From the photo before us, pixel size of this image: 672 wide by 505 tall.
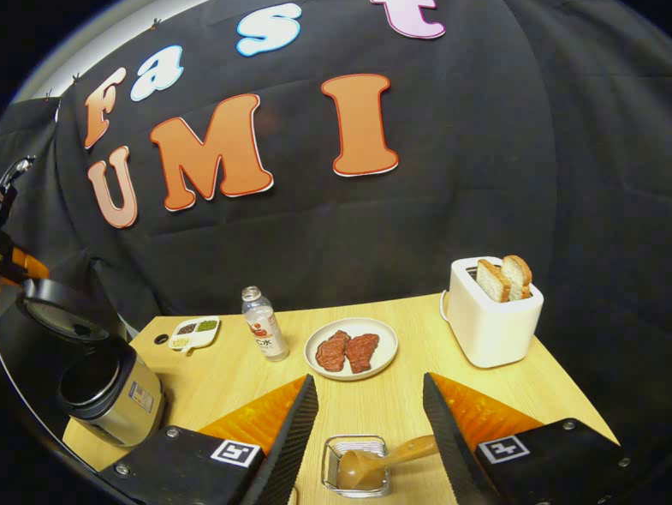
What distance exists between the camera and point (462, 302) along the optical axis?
1.515 feet

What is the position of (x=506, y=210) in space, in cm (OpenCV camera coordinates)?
(46.0, -13.4, 63.4)

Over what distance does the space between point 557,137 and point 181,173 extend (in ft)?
3.567

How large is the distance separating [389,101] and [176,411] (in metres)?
0.924

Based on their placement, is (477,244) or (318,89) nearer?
(318,89)

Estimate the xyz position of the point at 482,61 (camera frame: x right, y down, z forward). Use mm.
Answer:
(371, -597, 484)

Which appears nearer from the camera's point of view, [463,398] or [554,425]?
[554,425]

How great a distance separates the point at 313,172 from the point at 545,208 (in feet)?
2.176

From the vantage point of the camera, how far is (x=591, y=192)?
1.537ft

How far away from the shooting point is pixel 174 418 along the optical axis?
0.383 meters

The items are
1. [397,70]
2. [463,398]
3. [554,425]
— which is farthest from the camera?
[397,70]

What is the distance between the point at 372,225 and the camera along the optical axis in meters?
0.693

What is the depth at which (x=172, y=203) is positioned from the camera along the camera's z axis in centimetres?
70.2

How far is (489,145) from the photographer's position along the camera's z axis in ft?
1.888

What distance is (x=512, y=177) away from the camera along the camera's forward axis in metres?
0.596

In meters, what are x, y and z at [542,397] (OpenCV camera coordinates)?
(0.330, 0.273, 0.292)

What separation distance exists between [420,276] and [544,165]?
1.711 feet

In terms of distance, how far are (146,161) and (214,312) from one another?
2.008 feet

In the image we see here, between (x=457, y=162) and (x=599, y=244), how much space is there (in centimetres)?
46.8

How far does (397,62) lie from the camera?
0.516m

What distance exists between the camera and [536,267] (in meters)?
0.687

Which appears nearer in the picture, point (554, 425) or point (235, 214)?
point (554, 425)

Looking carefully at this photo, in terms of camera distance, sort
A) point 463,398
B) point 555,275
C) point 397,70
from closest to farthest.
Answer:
point 463,398, point 397,70, point 555,275
